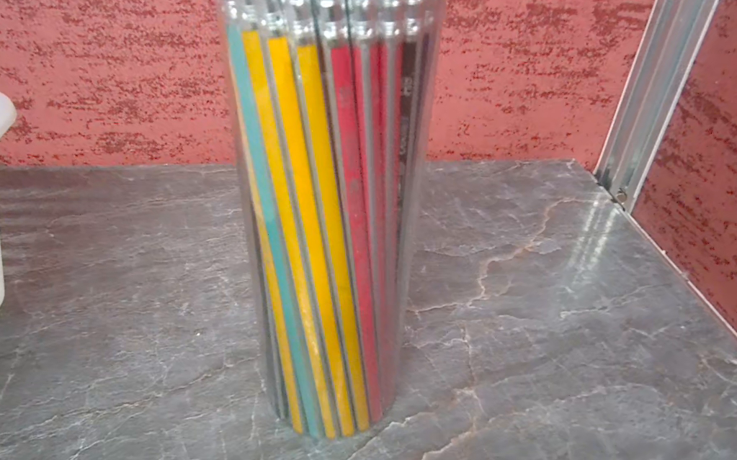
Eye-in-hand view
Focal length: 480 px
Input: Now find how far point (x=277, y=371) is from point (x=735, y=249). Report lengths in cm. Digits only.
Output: 36.7
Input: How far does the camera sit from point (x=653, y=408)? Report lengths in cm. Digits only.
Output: 24.9
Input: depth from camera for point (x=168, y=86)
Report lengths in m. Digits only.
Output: 0.425
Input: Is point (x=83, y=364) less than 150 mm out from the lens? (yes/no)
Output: No
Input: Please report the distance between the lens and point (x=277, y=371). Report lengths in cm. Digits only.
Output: 21.6
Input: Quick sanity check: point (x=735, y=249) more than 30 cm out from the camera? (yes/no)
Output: Yes
